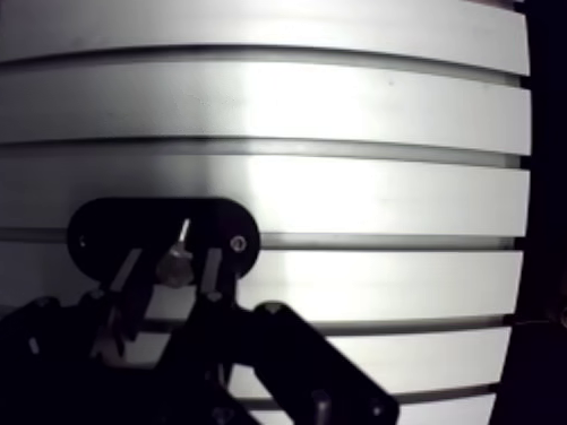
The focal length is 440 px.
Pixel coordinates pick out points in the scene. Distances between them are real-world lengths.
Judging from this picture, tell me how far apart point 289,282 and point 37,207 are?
14.9 cm

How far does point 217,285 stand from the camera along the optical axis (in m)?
0.15

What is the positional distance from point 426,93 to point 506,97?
5.5cm

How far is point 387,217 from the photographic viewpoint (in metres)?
0.23

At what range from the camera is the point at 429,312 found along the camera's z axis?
0.24 metres

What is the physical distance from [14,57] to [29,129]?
0.05 m

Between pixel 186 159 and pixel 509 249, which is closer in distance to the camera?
pixel 186 159

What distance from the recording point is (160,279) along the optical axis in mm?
175

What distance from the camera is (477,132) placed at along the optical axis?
0.754 ft

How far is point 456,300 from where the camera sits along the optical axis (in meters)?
0.24

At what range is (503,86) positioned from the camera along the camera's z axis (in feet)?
0.75

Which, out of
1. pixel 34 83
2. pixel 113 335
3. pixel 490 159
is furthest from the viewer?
pixel 490 159

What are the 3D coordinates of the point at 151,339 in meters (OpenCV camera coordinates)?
(-0.075, 0.072, 0.231)

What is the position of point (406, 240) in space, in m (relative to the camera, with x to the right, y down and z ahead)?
(0.071, 0.016, 0.241)

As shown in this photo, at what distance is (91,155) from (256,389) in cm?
16.3

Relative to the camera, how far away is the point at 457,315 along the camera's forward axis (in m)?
0.24

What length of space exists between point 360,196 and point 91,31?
0.17 meters

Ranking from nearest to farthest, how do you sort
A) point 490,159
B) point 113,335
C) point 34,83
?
point 113,335, point 34,83, point 490,159

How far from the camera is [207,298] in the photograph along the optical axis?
13.2 centimetres

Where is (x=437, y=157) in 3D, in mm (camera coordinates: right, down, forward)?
(88, -32, 237)

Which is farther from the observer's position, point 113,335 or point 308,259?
point 308,259

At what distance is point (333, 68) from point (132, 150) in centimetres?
11.6

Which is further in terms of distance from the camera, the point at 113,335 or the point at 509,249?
the point at 509,249
